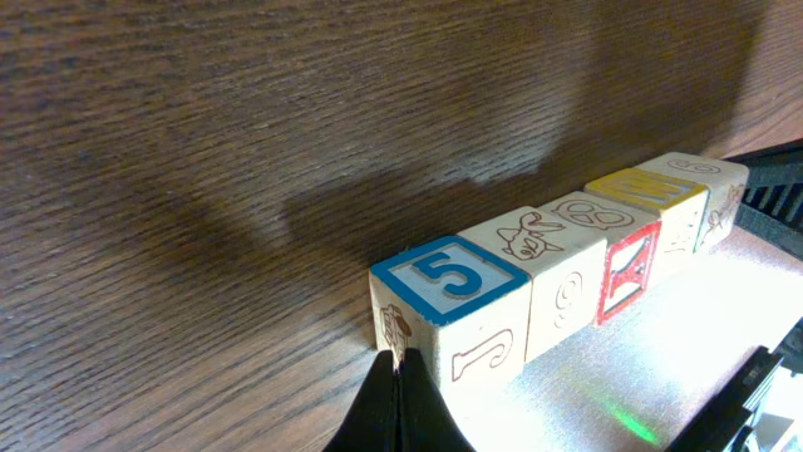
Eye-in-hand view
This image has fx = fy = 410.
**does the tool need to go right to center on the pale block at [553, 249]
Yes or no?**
yes

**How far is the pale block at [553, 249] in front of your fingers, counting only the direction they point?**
2.3cm

